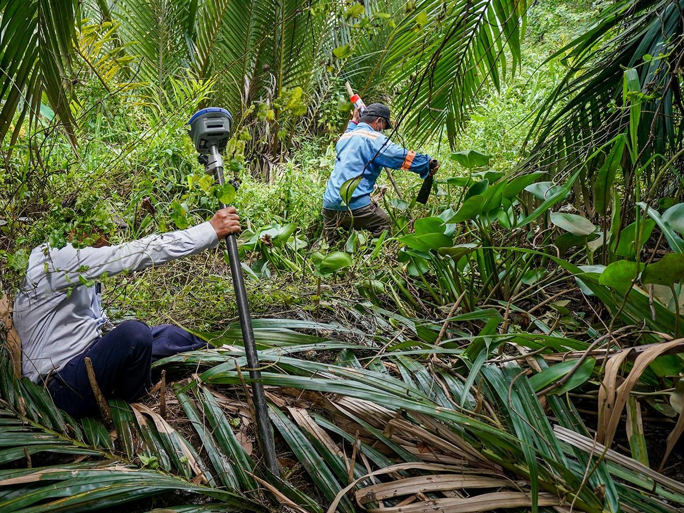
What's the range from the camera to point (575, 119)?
2361 mm
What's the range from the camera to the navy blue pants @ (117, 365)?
2038 mm
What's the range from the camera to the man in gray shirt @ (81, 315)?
2204 mm
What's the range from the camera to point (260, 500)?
1530 mm
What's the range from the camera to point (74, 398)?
2018 mm
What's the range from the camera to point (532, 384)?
1598 mm
